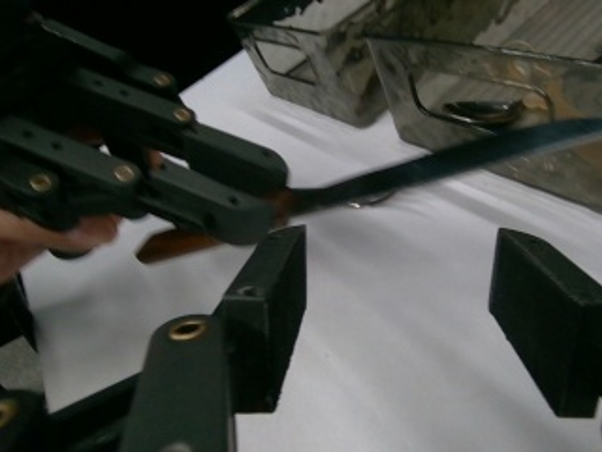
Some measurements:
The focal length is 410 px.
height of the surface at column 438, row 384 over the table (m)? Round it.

Roughly 0.00 m.

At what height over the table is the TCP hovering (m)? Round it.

Roughly 0.08 m.

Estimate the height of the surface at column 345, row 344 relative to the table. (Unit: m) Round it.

Roughly 0.00 m.

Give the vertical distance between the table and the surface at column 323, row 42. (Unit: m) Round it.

Roughly 0.07 m.

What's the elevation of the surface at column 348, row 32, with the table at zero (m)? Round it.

Roughly 0.07 m.

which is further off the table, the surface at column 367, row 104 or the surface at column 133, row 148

The surface at column 133, row 148.

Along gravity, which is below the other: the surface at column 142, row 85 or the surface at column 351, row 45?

The surface at column 351, row 45.

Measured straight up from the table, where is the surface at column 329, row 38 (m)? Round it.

Roughly 0.07 m.

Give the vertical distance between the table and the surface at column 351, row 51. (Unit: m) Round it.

Roughly 0.06 m.

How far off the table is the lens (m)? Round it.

Roughly 0.17 m.

